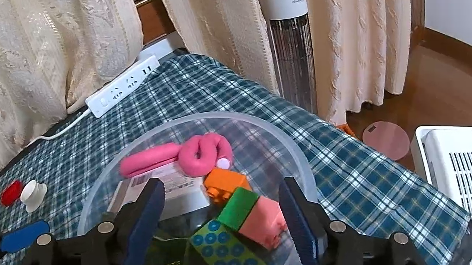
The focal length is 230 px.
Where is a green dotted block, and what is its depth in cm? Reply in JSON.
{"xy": [226, 251], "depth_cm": 14.9}
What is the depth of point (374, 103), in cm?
109.8
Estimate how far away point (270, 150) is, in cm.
22.9
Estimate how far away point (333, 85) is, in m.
0.810
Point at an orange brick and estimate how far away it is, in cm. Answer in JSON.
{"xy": [226, 184], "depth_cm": 17.9}
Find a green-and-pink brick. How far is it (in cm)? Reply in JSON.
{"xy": [255, 215], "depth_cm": 14.8}
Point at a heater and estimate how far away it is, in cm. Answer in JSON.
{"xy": [289, 39], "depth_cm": 54.9}
